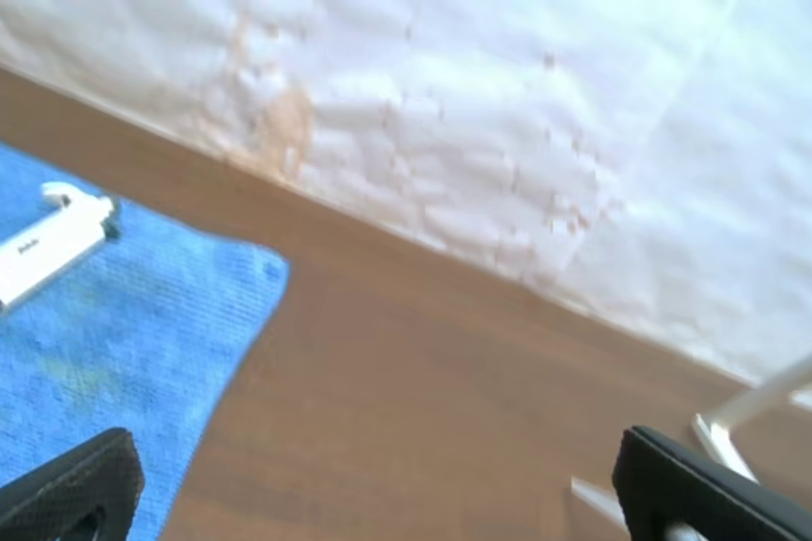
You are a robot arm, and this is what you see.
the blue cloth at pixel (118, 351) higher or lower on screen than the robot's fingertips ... Higher.
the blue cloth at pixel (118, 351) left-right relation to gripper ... Left.
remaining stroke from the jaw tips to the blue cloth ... 17 centimeters.
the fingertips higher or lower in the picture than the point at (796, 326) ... Lower.
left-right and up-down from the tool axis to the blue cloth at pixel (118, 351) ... 17 centimeters to the left; 10 centimeters down.
